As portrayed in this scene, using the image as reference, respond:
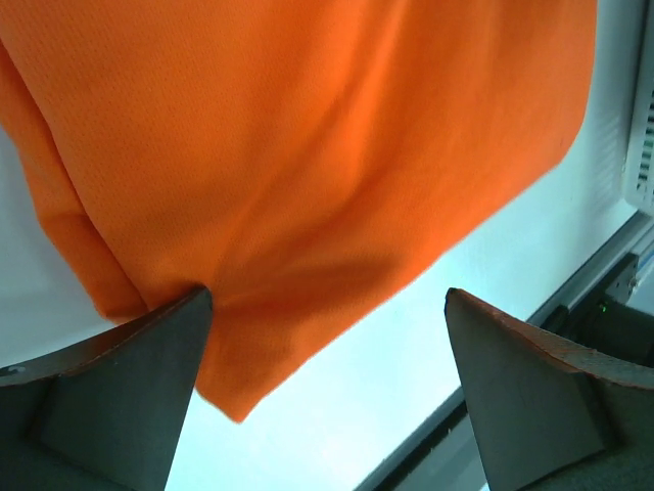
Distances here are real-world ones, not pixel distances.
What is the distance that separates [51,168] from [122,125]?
2.3 cm

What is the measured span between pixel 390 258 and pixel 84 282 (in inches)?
4.67

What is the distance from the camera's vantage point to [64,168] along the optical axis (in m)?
0.116

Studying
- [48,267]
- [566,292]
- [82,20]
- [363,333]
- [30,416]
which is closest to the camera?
[30,416]

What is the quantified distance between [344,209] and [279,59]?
64mm

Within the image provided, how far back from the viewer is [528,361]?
0.088 metres

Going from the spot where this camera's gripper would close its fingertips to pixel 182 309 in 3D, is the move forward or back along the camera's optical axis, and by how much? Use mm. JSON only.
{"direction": "back", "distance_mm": 25}

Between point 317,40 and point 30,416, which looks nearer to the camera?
point 30,416

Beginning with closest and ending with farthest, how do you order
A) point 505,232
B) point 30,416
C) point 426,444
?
point 30,416 < point 505,232 < point 426,444

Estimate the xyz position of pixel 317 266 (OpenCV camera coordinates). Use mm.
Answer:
(-4, 6, 171)

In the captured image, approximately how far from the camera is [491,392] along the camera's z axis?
4.27 inches

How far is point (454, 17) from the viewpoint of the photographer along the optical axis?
166mm

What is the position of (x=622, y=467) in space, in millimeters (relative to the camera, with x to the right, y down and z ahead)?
(47, 34, 63)

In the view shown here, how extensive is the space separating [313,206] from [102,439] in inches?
4.19

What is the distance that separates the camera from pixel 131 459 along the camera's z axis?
9.3 centimetres

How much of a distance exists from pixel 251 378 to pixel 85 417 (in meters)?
0.091

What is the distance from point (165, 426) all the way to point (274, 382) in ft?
0.196

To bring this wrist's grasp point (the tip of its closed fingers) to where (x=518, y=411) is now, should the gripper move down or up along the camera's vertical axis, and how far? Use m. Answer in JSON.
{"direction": "down", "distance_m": 0.020}

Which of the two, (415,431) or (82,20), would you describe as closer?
(82,20)

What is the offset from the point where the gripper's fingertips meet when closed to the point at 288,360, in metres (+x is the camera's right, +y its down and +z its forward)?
(-0.014, 0.027, 0.016)

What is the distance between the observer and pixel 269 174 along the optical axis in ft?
0.491

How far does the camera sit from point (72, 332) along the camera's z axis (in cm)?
13.4

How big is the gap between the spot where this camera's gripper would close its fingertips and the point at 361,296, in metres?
0.034

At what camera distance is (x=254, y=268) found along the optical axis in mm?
158

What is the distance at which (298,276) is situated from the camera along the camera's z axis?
6.65 inches

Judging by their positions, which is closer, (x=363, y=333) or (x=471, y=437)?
(x=363, y=333)

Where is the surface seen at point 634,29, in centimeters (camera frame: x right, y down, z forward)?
(21.2, -15.4, 27.6)
